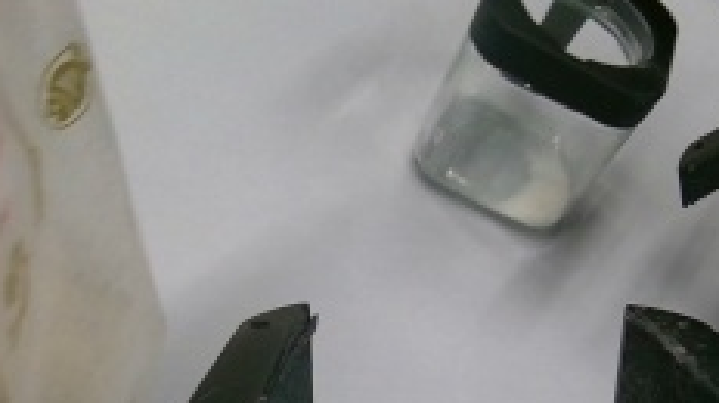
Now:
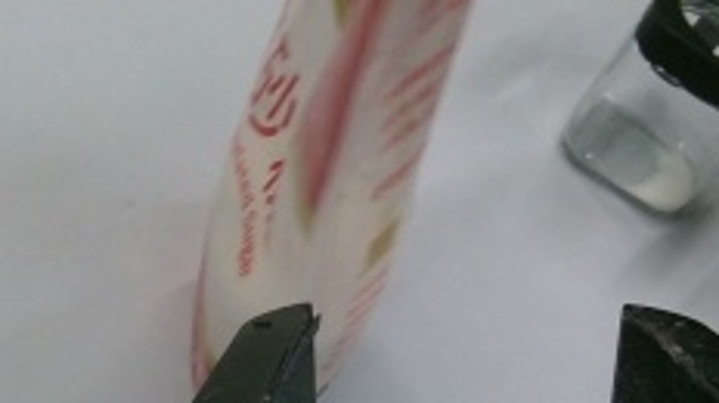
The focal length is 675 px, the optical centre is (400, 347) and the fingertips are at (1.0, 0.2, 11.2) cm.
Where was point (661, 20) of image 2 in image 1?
[498, 18]
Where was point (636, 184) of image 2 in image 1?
[505, 200]
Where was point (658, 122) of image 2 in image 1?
[528, 117]
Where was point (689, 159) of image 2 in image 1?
[566, 160]
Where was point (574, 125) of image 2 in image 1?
[425, 140]
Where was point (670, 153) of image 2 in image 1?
[544, 156]
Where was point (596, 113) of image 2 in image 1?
[450, 121]
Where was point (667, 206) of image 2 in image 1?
[542, 221]
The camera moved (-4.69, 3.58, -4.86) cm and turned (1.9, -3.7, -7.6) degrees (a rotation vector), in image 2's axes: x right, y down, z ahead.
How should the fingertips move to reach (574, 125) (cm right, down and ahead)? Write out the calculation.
In image 1: (425, 140)
Lens distortion: small
Corrected for the turn = (425, 140) rotated by (-1.9, 3.7, 7.6) degrees = (494, 171)
Shift in x = 494 − 574 = -80 px
Pixels from centre = 494 − 400 = 94 px
Depth = (focal length × move right − pixels from centre × move ahead) / shift = (675 × (-4.69) − 94 × (-4.86)) / (-80) = (-3165.75 − (-456.84)) / (-80) = -2708.91 / (-80) = 33.9 cm
Right of the camera = (x − centre x) × depth / focal length = (574 − 400) × 33.9 / 675 = 8.7 cm
Down from the camera = (y − centre y) × depth / focal length = (125 − 347) × 33.9 / 675 = -11.1 cm
From the fingertips = (right, down, depth) − fingertips = (8.7, -11.1, 33.9) − (1.0, 0.2, 11.2) = (7.7, -11.3, 22.7) cm
Between the fingers? no
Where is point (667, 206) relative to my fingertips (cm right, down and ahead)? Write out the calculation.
In image 1: (542, 221)
Lens distortion: small
Corrected for the turn = (542, 221) rotated by (-1.9, 3.7, 7.6) degrees = (601, 265)
Shift in x = 601 − 667 = -66 px
Pixels from centre = 601 − 400 = 201 px
Depth = (focal length × move right − pixels from centre × move ahead) / shift = (675 × (-4.69) − 201 × (-4.86)) / (-66) = (-3165.75 − (-976.86)) / (-66) = -2188.89 / (-66) = 33.2 cm
Right of the camera = (x − centre x) × depth / focal length = (667 − 400) × 33.2 / 675 = 13.1 cm
Down from the camera = (y − centre y) × depth / focal length = (206 − 347) × 33.2 / 675 = -6.9 cm
From the fingertips = (right, down, depth) − fingertips = (13.1, -6.9, 33.2) − (1.0, 0.2, 11.2) = (12.1, -7.1, 22.0) cm
Between the fingers? no
